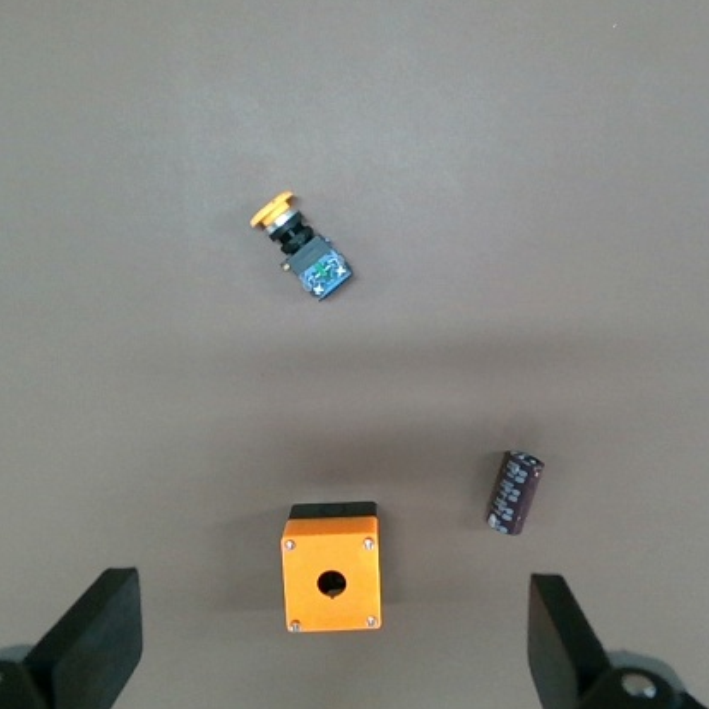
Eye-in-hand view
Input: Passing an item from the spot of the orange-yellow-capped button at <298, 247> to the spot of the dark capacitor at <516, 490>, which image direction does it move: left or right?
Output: right
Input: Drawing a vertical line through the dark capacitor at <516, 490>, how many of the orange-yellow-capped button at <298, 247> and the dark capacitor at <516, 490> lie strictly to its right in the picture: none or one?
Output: none
